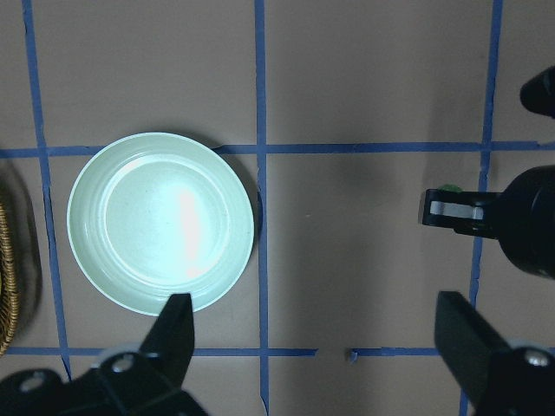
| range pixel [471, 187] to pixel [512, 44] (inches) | 5.9 |
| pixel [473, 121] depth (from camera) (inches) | 16.7 |
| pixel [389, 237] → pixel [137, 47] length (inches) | 13.1 |
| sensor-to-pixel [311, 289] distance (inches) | 18.1 |
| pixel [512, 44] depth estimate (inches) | 16.1 |
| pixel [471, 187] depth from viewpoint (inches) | 17.2 |
